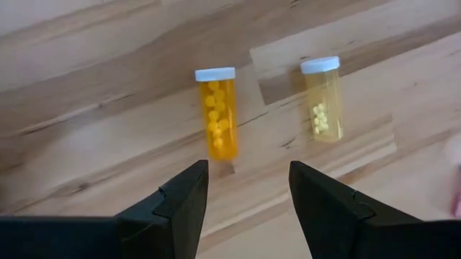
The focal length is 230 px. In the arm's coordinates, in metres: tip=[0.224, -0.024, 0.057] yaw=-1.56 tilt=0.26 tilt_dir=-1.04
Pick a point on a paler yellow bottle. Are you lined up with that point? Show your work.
Paler yellow bottle: pixel (322, 100)
Spot straight below the gripper: (227, 140)
Offset right in the picture ≈ 0.080 m
Offset up in the picture ≈ 0.026 m
Picture right, in the arm's axes = (cos(yaw), sin(yaw)) = (cos(-1.56), sin(-1.56)) = (0.011, -1.000)
Picture up, in the arm's axes = (-sin(yaw), cos(yaw)) = (1.000, 0.011)
Move = offset right × picture right + offset up × picture up = 0.080 × (0.011, -1.000) + 0.026 × (1.000, 0.011) = (0.027, -0.080) m
Goal = tip + move = (0.224, -0.024) + (0.027, -0.080) = (0.251, -0.104) m
Distance to move = √(0.027² + (-0.080)²) = 0.084 m
Lined up (within 0.02 m)? 0.084 ≥ 0.02, so no
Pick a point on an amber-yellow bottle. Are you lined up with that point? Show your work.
Amber-yellow bottle: pixel (216, 115)
Spot straight below the gripper: (227, 140)
Offset right in the picture ≈ -0.007 m
Offset up in the picture ≈ 0.018 m
Picture right, in the arm's axes = (cos(yaw), sin(yaw)) = (cos(-1.56), sin(-1.56)) = (0.011, -1.000)
Picture up, in the arm's axes = (-sin(yaw), cos(yaw)) = (1.000, 0.011)
Move = offset right × picture right + offset up × picture up = -0.007 × (0.011, -1.000) + 0.018 × (1.000, 0.011) = (0.018, 0.007) m
Goal = tip + move = (0.224, -0.024) + (0.018, 0.007) = (0.242, -0.017) m
Distance to move = √(0.018² + 0.007²) = 0.019 m
Lined up (within 0.02 m)? 0.019 < 0.02, so yes
